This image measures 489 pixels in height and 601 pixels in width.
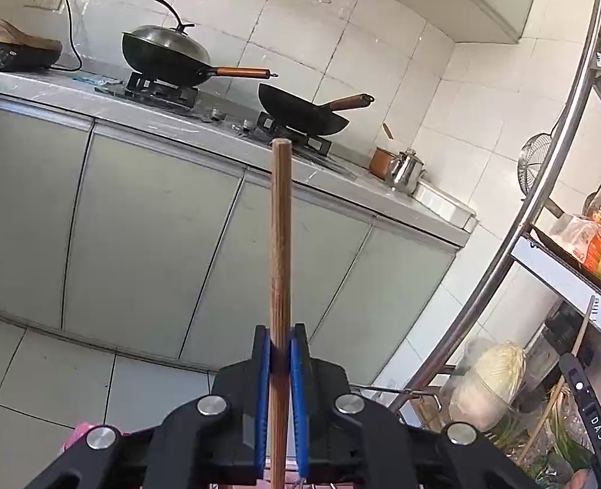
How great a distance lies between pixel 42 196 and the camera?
28.78 inches

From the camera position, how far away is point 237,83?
49.60 inches

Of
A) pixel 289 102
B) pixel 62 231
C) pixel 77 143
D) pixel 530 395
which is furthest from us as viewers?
pixel 289 102

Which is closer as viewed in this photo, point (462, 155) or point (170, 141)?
point (170, 141)

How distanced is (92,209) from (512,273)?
118.1cm

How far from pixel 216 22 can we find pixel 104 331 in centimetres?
114.9

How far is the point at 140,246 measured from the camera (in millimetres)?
870

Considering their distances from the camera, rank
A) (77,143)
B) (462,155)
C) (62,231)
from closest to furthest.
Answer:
(77,143) < (62,231) < (462,155)

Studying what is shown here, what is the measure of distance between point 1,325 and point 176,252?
0.686m

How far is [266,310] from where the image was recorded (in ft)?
3.520

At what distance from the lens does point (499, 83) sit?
111.7 centimetres

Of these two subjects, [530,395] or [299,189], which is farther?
[299,189]

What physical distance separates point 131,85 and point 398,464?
107.1cm

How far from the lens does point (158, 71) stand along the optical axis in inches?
35.01

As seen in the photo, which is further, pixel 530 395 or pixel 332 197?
pixel 332 197

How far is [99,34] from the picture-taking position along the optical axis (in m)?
1.009

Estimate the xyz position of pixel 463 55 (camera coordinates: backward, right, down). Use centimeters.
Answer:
(-132.8, 73.9, -83.9)

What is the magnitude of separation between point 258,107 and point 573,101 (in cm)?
110.8

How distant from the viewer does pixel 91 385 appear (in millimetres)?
878

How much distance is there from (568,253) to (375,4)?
1275mm

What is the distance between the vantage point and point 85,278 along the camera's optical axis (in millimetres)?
868

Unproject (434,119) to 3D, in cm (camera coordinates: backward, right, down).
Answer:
(-144.8, 59.7, -55.2)

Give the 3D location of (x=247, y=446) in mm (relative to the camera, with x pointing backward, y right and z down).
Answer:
(-70, -11, 45)
